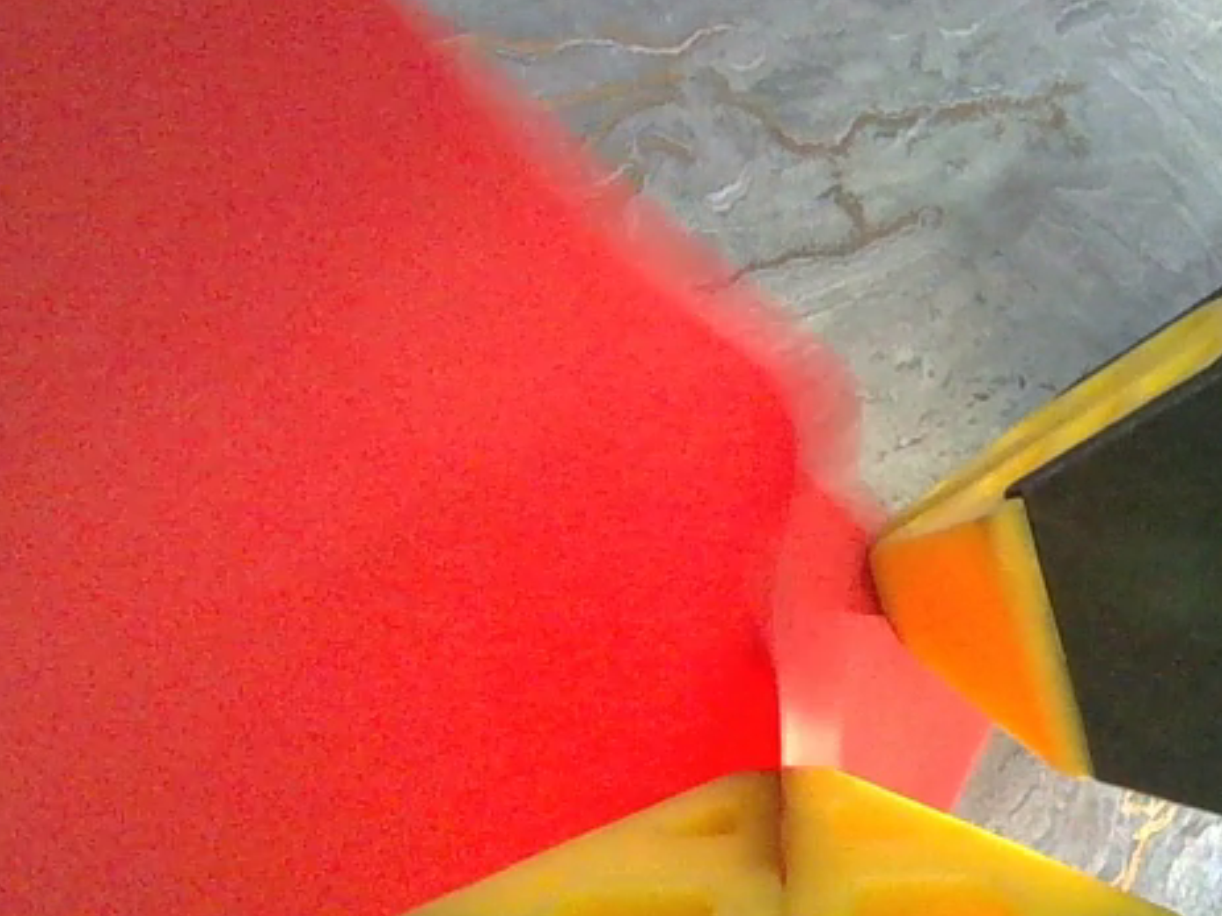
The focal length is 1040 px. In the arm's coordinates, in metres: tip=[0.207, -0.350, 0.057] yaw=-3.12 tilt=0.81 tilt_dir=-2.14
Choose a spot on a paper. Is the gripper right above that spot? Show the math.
Paper: at (302, 465)
Where the gripper would land: (607, 780)
Error right in the image ≈ -0.038 m
Error up in the image ≈ 0.036 m
Image right, in the arm's axes = (cos(yaw), sin(yaw)) = (cos(-3.12), sin(-3.12)) = (-1.000, -0.022)
Image up, in the arm's axes = (-sin(yaw), cos(yaw)) = (0.022, -1.000)
Move = error right · image right + error up · image up = -0.038 · (-1.000, -0.022) + 0.036 · (0.022, -1.000) = (0.039, -0.035) m
New position = tip + move = (0.207, -0.350) + (0.039, -0.035) = (0.246, -0.385) m
Distance to move = √(0.039² + (-0.035)²) = 0.052 m
Lined up (within 0.02 m)? 0.052 ≥ 0.02, so no
